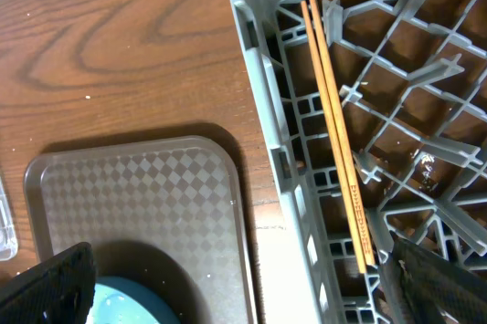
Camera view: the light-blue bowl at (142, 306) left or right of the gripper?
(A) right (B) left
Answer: (B)
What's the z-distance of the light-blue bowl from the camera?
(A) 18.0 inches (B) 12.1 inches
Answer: (B)
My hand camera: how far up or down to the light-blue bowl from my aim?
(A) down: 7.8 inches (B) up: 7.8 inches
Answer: (A)
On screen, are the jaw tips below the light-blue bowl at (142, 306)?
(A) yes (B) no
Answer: (B)
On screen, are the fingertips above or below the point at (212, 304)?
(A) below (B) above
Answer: (B)
